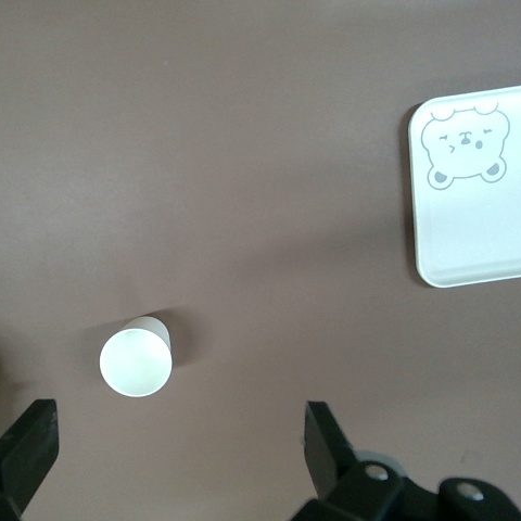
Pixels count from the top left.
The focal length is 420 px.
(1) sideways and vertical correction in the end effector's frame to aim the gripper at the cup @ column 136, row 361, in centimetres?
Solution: left 6.6, down 6.6
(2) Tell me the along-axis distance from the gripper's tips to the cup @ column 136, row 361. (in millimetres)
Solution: 280
